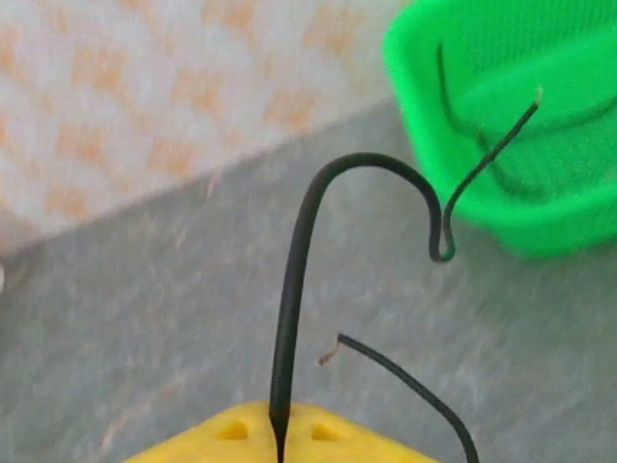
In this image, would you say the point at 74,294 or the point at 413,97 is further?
the point at 74,294

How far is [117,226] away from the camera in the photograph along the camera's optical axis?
0.631 m

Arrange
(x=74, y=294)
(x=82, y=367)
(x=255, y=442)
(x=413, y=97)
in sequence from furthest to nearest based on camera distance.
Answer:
(x=74, y=294) → (x=82, y=367) → (x=413, y=97) → (x=255, y=442)

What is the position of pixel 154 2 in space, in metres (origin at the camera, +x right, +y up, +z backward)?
(-0.133, 0.198, -0.475)

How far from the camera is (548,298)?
388 mm

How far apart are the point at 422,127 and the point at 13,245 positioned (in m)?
0.544

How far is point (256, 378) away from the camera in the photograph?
442mm

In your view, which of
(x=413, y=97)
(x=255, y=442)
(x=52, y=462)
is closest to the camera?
(x=255, y=442)

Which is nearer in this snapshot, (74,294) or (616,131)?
(616,131)

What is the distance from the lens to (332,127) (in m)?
0.581

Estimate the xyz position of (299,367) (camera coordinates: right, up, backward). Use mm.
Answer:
(-7, -104, -433)

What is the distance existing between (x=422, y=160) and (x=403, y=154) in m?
0.146

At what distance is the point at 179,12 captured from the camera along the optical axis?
0.483 metres

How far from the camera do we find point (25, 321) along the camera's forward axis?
1.965 ft

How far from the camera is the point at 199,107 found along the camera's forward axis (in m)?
0.559

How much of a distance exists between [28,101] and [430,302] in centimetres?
42.3

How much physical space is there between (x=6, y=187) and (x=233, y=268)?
0.299 m

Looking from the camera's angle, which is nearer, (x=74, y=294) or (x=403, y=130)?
(x=403, y=130)

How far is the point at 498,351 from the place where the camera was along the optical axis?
381mm

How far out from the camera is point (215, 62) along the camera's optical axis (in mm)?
523

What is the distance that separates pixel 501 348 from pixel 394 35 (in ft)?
0.859

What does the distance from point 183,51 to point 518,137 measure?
12.02 inches

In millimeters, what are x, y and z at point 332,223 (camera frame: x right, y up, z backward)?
(21, 7, -505)
